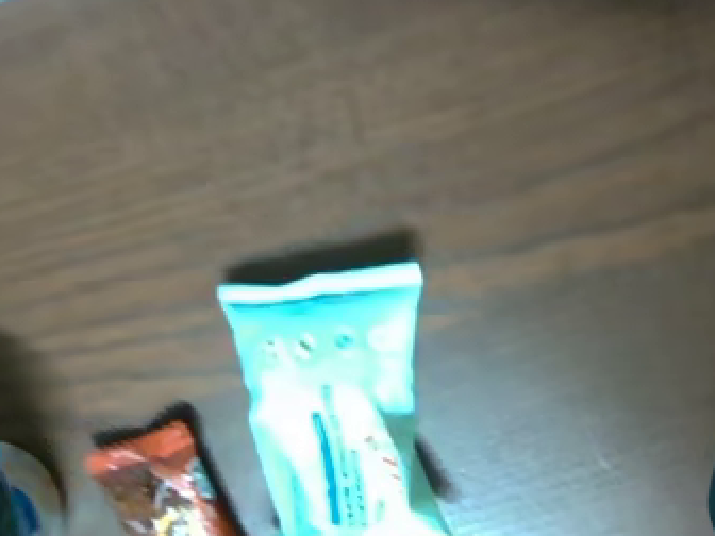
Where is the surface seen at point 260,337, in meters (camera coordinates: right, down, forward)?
(-0.040, 0.029, 0.288)

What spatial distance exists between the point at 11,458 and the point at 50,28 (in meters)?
0.192

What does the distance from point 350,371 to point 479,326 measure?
0.063 metres

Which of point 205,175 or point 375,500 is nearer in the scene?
point 375,500

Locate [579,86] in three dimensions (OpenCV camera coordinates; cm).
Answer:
(9.4, -7.7, 29.1)

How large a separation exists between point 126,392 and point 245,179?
111 mm

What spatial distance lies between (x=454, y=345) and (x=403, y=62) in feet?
0.406

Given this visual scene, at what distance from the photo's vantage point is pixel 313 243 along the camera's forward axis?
0.302 metres

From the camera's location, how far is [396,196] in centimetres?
29.9

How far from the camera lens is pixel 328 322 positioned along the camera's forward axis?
0.281 metres

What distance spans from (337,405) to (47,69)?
19.5 centimetres

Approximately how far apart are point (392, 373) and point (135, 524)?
0.133 m

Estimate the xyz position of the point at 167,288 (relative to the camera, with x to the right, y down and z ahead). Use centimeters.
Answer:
(-8.5, 0.9, 30.8)

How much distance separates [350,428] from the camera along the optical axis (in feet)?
0.904

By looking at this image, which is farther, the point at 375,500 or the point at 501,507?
the point at 501,507

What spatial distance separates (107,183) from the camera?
30.6 cm

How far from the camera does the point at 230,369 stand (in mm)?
309

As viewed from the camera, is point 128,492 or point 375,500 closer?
point 375,500

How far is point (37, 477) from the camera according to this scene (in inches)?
11.91

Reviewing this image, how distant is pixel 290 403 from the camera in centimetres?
28.1

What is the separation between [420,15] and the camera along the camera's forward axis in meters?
0.292
